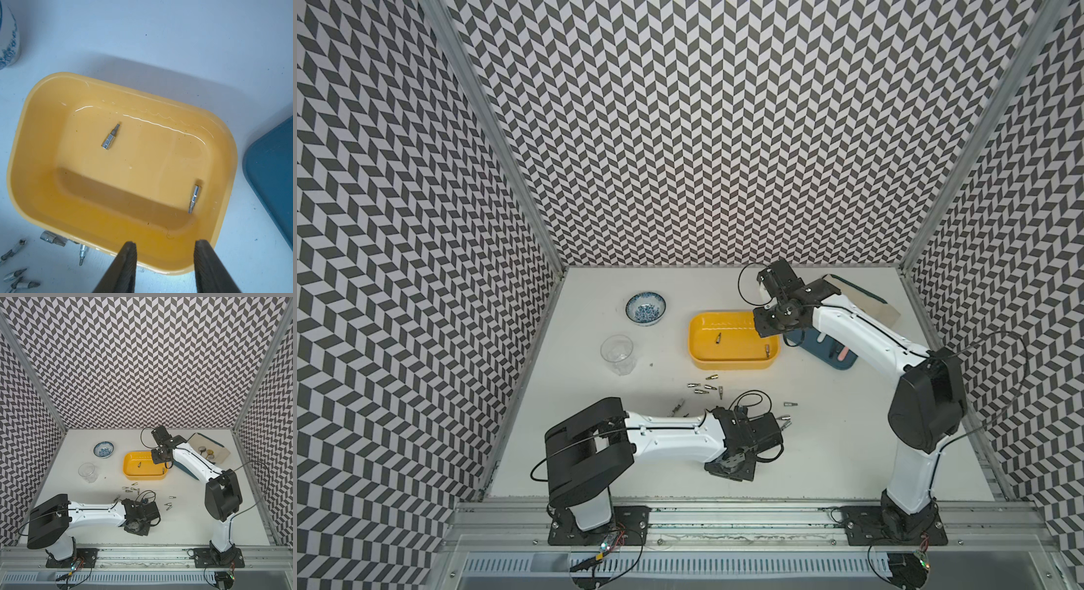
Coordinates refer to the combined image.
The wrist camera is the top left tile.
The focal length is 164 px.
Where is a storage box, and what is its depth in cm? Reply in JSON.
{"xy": [29, 177], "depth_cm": 22.3}
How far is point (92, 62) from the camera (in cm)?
25.0
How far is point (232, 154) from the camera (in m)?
0.167
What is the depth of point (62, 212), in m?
0.221
